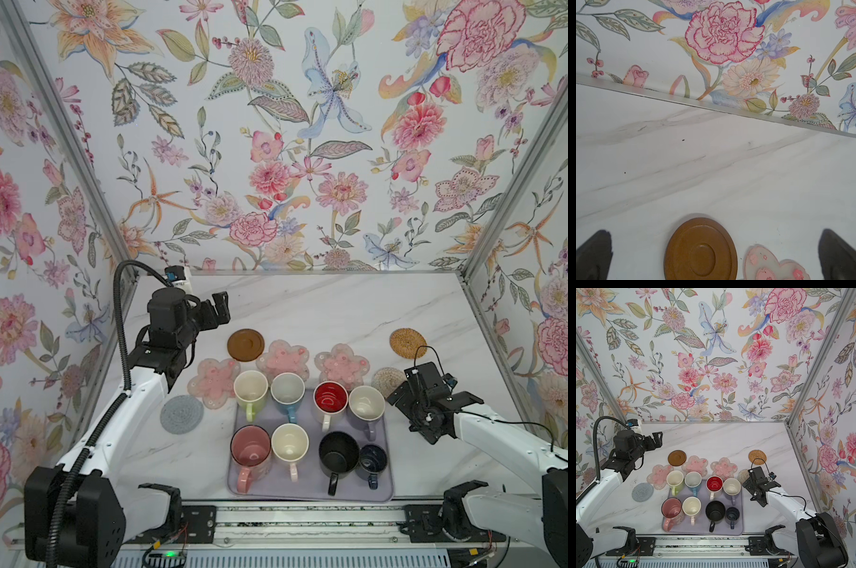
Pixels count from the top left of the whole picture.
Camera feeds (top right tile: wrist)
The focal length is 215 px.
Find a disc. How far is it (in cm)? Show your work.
Position in the image: (700, 262)
Opposite edges: (663, 263), (737, 263)
Apparent size = 737 - 663 = 74 px
True size ≈ 10.9 cm
Distance from the camera = focal length * true size / apparent size = 215 * 10.9 / 74 = 31.7 cm
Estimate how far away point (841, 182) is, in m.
0.51
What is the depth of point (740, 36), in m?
0.45
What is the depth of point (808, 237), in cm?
39.7
